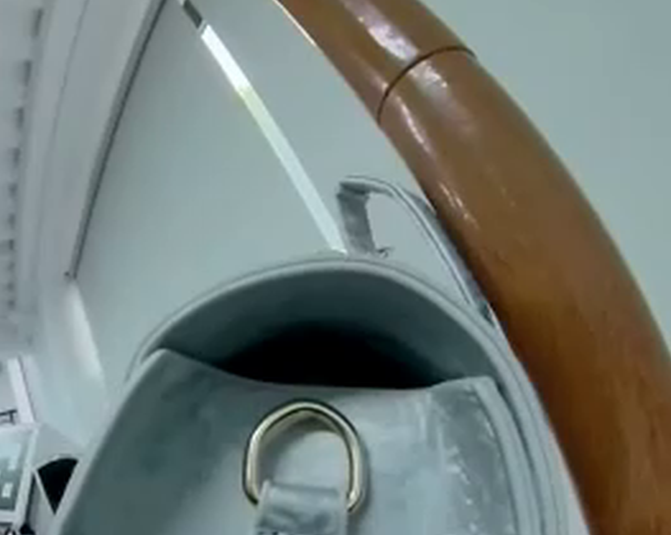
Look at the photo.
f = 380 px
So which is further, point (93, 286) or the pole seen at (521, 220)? Point (93, 286).
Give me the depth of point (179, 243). 113.2 centimetres.
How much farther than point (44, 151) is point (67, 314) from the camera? 47.7 centimetres.
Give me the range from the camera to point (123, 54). 123.0 centimetres.
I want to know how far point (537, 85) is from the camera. 50.9 centimetres.
